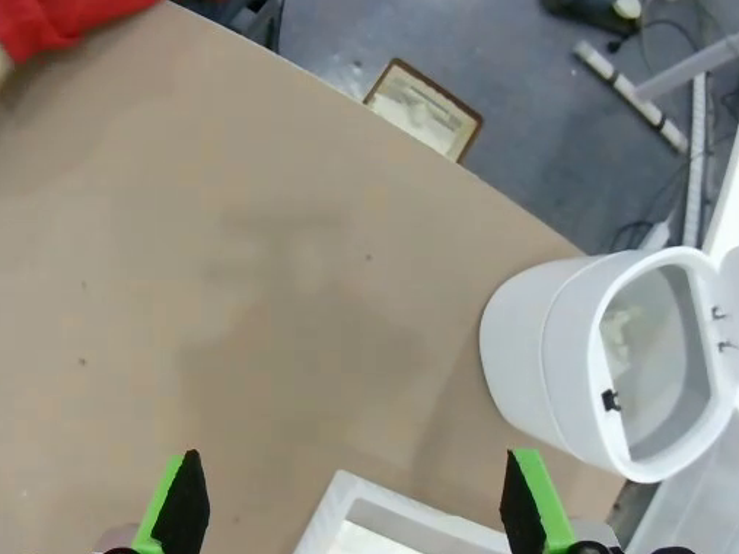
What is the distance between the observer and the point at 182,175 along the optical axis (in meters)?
0.34

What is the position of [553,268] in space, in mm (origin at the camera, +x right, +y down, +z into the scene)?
(125, -7, 349)

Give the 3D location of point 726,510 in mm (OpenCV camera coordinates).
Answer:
(983, 618, 1114)

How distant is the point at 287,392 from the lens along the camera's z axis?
0.35 m

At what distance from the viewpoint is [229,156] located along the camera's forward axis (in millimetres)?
349

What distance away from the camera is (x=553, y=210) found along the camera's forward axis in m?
1.40

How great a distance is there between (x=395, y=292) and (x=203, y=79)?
205 mm

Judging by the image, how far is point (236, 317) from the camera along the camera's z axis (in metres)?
0.35

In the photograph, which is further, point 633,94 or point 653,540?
point 633,94

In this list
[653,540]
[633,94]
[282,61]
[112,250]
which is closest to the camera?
[112,250]

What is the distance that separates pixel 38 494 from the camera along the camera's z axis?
1.004 ft

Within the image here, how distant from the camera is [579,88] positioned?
1.44 meters

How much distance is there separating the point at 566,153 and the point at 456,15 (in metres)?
0.50

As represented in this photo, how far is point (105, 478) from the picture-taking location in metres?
0.32

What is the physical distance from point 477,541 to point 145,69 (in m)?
0.39

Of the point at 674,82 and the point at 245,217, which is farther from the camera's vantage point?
the point at 674,82

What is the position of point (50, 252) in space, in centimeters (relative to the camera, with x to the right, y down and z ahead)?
(-21.7, -2.0, 31.7)

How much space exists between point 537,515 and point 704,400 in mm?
279

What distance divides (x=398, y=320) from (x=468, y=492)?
0.15 metres

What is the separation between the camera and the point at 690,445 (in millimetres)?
283

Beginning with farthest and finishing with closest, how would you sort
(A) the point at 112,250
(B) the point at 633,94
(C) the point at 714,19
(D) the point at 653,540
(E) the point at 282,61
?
1. (C) the point at 714,19
2. (B) the point at 633,94
3. (D) the point at 653,540
4. (E) the point at 282,61
5. (A) the point at 112,250

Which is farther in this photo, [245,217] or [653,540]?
[653,540]

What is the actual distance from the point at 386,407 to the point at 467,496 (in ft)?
0.33
